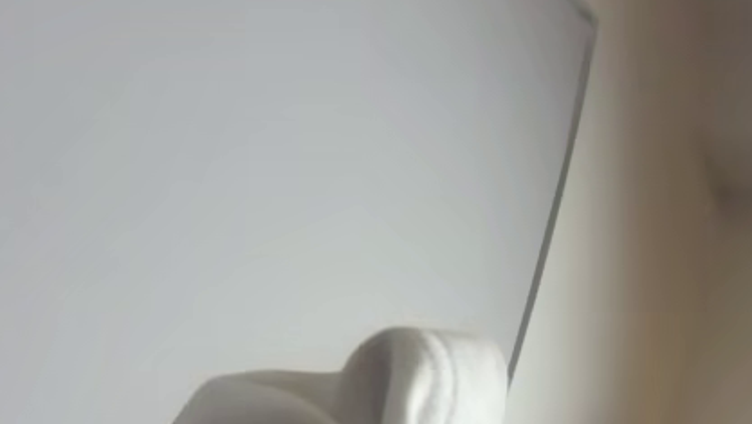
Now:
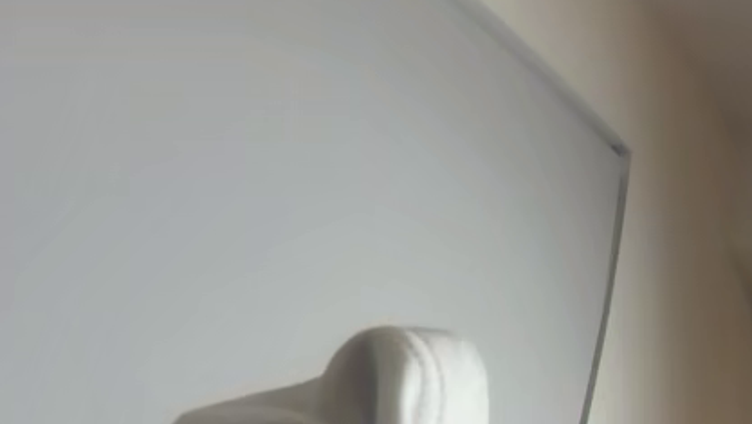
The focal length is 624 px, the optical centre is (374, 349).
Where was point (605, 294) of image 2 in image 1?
[563, 156]
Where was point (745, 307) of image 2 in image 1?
[708, 194]
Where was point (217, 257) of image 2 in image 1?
[159, 78]
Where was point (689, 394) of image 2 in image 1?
[646, 271]
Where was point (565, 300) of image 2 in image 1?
[522, 155]
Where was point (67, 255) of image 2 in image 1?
[5, 74]
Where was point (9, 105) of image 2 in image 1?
out of view
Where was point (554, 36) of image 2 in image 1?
out of view
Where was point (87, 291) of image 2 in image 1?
[24, 110]
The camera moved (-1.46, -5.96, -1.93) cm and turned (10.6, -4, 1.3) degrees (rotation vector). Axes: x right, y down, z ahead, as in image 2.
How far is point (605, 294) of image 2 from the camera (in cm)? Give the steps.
Same point in image 1: (563, 156)
Lens distortion: too large to triangulate
Depth by eye ≈ 109.1 cm
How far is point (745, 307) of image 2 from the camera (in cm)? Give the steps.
Same point in image 1: (708, 194)
Lens distortion: too large to triangulate
Depth by eye ≈ 166.2 cm
